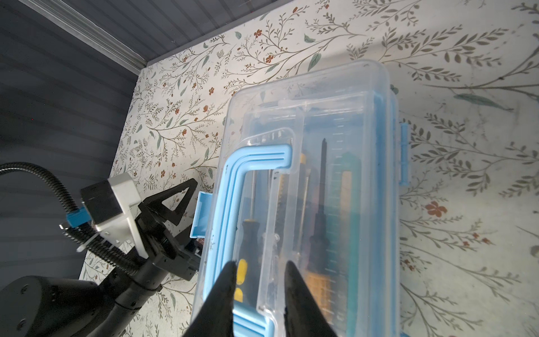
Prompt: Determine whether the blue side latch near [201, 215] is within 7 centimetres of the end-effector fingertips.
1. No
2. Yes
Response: 1

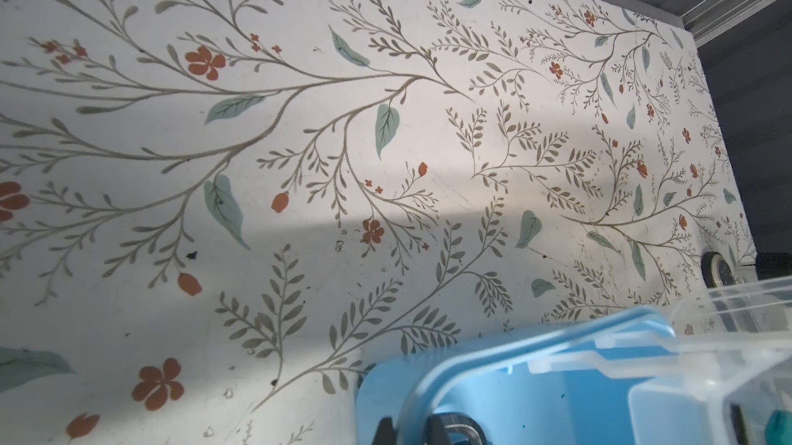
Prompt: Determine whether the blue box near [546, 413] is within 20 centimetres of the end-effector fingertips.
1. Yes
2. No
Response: 1

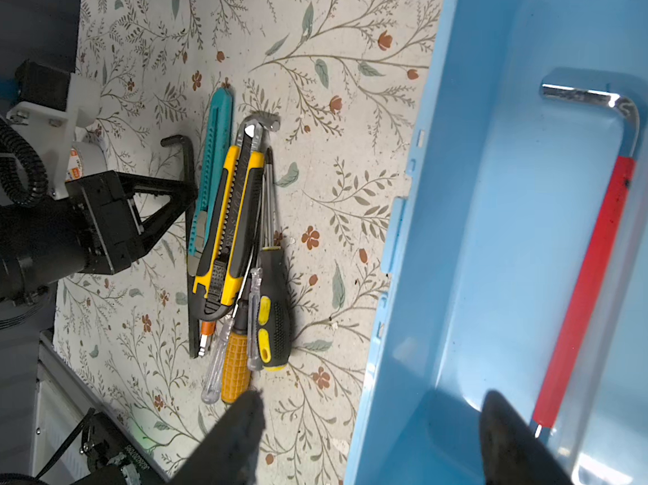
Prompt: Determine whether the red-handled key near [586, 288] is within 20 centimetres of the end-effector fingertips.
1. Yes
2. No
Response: 1

